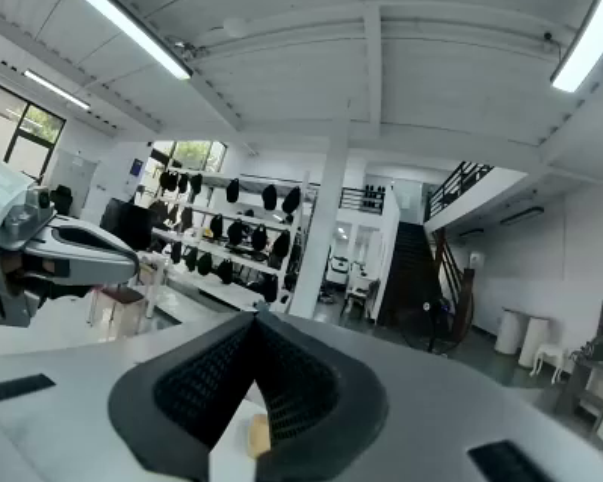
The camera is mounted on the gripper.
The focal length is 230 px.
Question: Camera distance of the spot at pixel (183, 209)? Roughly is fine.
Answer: approximately 2.5 metres

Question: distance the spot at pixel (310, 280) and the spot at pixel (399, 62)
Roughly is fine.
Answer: approximately 2.3 metres

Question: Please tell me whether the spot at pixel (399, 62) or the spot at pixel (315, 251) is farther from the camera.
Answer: the spot at pixel (315, 251)

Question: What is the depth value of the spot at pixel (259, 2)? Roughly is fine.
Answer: approximately 1.2 metres

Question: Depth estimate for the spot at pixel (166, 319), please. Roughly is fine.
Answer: approximately 2.5 metres

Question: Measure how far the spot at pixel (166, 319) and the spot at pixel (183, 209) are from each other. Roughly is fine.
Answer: approximately 1.4 metres

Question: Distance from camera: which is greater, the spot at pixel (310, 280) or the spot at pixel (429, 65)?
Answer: the spot at pixel (310, 280)

